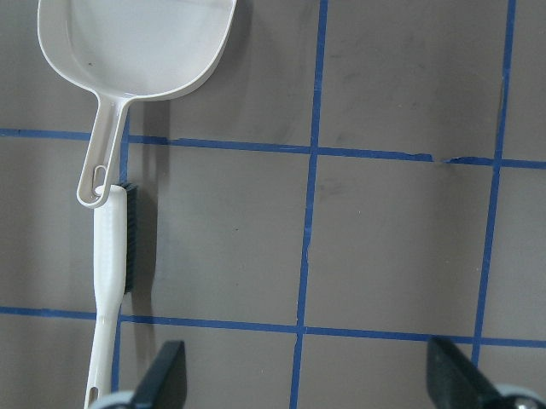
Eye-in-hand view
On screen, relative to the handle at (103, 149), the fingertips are lower.
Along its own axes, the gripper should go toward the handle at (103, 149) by 20.2 cm left and 9.3 cm up.
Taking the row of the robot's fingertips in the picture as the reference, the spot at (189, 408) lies below it.
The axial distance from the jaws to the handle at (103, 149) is 28.5 cm.
